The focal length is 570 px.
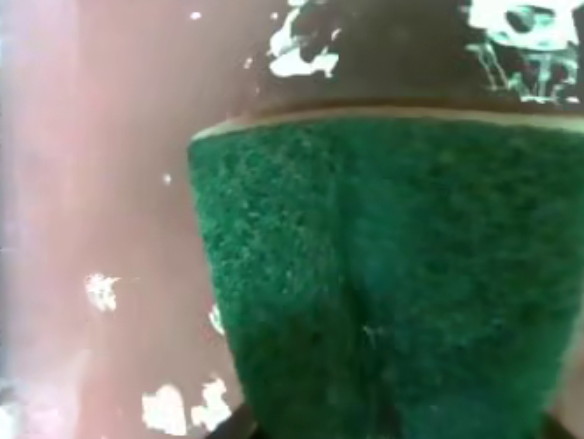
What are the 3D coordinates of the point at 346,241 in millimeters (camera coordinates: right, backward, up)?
(8, -80, -3)

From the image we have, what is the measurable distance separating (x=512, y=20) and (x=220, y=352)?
8.1 centimetres

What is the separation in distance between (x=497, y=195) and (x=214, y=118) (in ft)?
0.168

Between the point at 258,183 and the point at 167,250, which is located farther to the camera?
the point at 167,250

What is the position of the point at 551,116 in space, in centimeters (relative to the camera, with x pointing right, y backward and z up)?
(4.3, -8.8, 1.7)

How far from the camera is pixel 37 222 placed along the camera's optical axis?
0.115 meters

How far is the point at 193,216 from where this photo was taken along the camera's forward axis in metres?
0.108

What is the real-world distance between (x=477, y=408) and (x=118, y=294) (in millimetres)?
71

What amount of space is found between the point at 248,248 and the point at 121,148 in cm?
3.7

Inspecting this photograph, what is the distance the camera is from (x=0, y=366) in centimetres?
12.5

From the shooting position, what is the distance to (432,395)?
80mm

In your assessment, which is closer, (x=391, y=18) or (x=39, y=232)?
(x=391, y=18)

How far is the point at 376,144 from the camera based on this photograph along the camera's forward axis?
3.08 inches

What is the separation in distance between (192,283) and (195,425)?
0.031 metres

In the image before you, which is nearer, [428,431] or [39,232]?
[428,431]

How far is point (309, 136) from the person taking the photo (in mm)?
81

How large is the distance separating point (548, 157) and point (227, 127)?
5.4 cm

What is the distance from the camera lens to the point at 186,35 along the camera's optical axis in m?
0.100

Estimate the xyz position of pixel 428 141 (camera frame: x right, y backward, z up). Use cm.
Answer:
(1.9, -7.7, 1.1)

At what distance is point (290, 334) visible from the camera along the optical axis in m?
0.084

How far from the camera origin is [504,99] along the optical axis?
0.089 meters
